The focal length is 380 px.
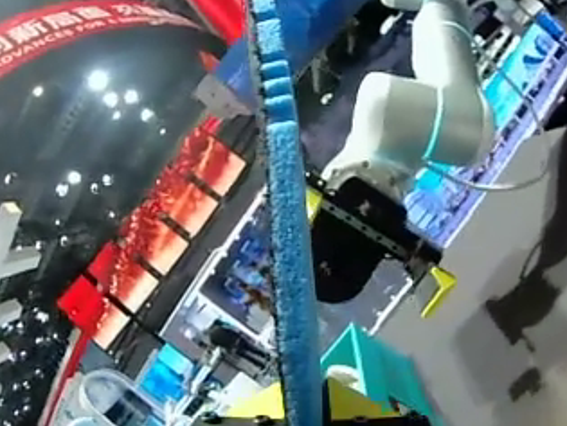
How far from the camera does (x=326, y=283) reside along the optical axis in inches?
12.95

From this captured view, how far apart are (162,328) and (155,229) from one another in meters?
1.811

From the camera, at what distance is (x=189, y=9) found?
5.097 meters

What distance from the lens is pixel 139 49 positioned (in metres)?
4.878

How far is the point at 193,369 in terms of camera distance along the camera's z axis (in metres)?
6.293

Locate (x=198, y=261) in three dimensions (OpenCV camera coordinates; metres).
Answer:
(-1.525, 0.848, 6.686)

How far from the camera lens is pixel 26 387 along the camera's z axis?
6165mm

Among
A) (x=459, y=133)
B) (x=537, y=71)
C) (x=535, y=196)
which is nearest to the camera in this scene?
(x=459, y=133)

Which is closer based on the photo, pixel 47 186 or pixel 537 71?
pixel 537 71

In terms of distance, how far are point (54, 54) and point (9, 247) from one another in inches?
118.79

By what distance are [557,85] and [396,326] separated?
84.89 inches

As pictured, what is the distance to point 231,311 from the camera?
6.526 m

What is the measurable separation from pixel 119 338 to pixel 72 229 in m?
2.224

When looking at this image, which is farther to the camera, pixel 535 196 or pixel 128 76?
pixel 128 76

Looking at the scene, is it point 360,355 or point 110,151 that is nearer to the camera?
point 360,355

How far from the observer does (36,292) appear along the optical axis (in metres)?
6.141

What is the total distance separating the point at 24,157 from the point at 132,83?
1.948 m

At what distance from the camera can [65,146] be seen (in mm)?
4988

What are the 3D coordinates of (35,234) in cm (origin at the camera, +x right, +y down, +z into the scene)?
(-418.1, 26.9, 539.3)

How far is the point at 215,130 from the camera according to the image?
6.825 meters

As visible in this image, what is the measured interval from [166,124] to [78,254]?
3.043m

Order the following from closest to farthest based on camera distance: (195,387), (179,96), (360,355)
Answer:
1. (360,355)
2. (195,387)
3. (179,96)

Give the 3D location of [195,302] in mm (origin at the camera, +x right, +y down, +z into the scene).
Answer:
(-1610, 1584, 6605)
